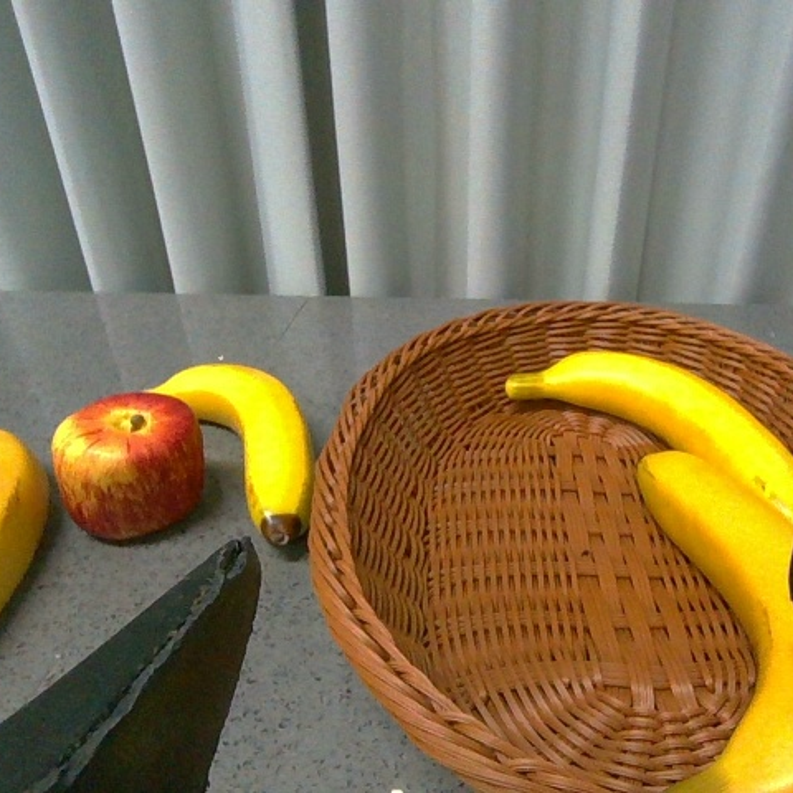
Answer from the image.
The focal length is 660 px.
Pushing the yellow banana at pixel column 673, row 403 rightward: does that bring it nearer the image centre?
No.
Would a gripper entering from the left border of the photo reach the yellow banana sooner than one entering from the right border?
No.
